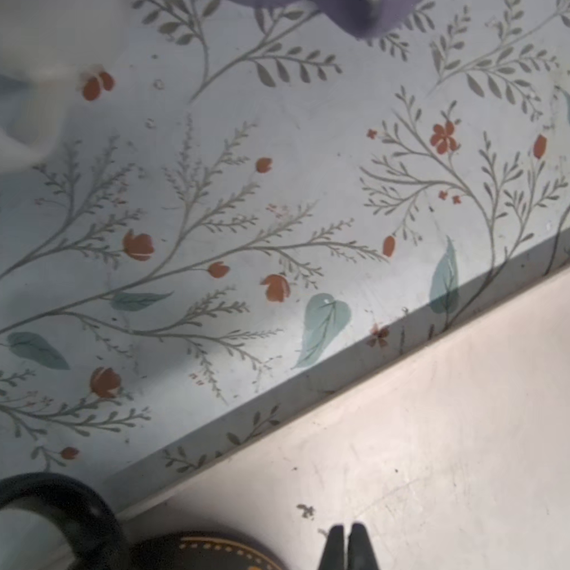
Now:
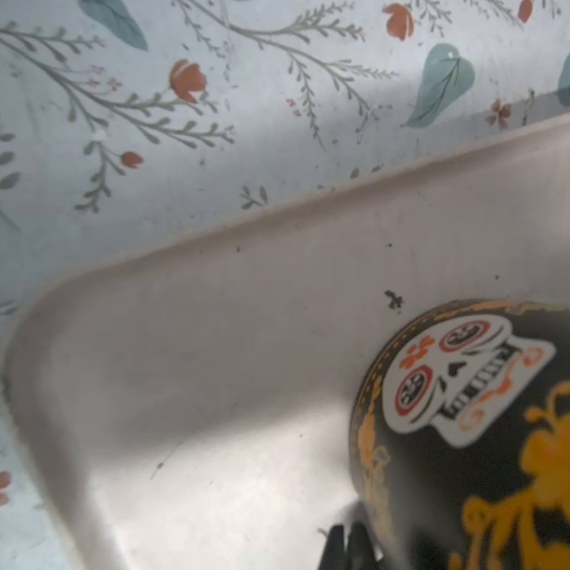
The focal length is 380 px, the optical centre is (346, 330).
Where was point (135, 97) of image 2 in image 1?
[64, 406]
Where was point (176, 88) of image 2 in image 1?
[97, 391]
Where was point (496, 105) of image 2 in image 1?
[375, 330]
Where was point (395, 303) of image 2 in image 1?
[307, 513]
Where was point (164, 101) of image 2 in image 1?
[88, 403]
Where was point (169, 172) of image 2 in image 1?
[101, 454]
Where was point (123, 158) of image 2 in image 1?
[62, 453]
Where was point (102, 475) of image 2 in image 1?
out of view
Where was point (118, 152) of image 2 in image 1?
[57, 450]
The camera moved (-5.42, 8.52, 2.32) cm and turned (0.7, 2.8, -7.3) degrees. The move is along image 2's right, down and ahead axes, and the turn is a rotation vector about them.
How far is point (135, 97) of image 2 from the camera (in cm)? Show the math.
Match in image 1: (64, 406)
Lens distortion: small, but non-square pixels can throw off triangulation
Depth by eye ≈ 12.2 cm
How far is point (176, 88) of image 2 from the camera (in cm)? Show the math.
Match in image 1: (97, 391)
Lens distortion: small, but non-square pixels can throw off triangulation
Depth by eye ≈ 12.4 cm
